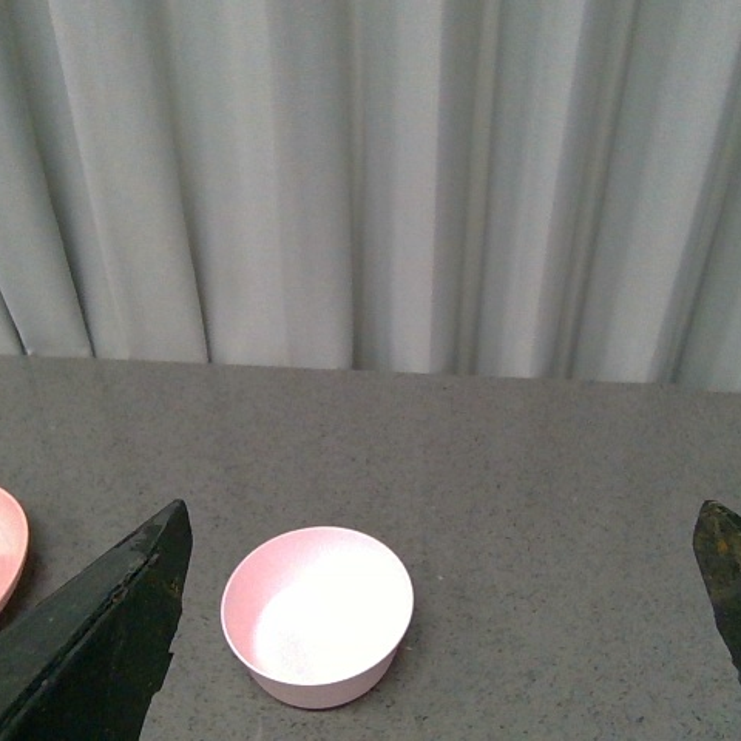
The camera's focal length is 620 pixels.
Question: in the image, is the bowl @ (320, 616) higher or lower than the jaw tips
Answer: lower

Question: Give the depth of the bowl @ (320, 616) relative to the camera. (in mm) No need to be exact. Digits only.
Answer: 428

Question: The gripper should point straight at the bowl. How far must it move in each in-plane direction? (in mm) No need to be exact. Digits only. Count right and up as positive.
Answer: -51, -289

